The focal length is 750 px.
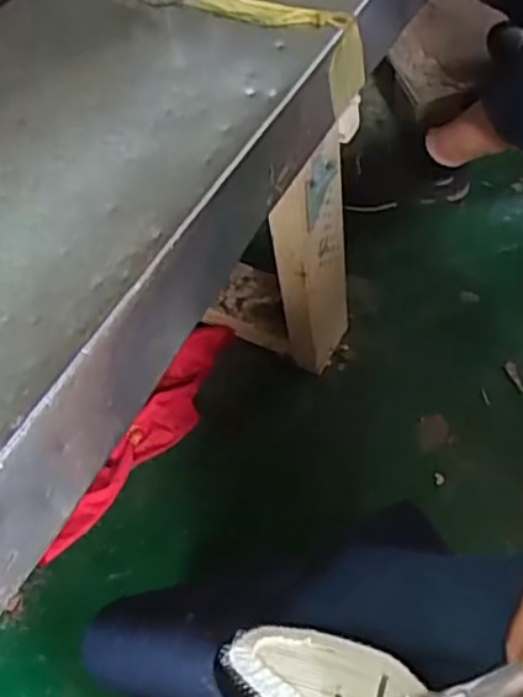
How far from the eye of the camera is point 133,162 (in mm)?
427

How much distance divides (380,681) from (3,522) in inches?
8.31

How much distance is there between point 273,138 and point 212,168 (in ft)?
0.15

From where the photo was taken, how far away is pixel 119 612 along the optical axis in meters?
0.58

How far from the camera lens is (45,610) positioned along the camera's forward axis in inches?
39.39

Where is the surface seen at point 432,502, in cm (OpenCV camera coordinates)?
(23.9, 21.5, 102.5)

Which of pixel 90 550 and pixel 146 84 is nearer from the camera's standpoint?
pixel 146 84

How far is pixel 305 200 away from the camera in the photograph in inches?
32.00

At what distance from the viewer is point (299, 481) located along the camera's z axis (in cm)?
109.2

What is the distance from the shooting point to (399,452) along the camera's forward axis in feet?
3.59

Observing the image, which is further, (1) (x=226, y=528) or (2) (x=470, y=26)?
(2) (x=470, y=26)

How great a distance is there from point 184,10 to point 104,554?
2.482 feet

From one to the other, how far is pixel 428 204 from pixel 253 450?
1.732 ft

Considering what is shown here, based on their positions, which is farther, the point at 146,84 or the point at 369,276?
the point at 369,276

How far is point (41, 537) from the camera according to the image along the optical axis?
13.76 inches

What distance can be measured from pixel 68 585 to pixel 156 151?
0.76 m

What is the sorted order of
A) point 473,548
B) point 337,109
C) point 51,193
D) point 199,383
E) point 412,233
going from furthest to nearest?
point 412,233 → point 199,383 → point 473,548 → point 337,109 → point 51,193

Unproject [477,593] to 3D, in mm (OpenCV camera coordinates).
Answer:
(127, 144, 428)

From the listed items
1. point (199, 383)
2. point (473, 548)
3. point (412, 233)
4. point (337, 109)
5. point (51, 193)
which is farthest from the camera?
point (412, 233)

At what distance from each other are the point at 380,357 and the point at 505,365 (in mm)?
188

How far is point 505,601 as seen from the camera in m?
0.42

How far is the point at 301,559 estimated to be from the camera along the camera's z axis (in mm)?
1039

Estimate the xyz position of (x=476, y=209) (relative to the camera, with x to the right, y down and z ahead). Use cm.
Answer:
(36.9, -23.8, 126.4)
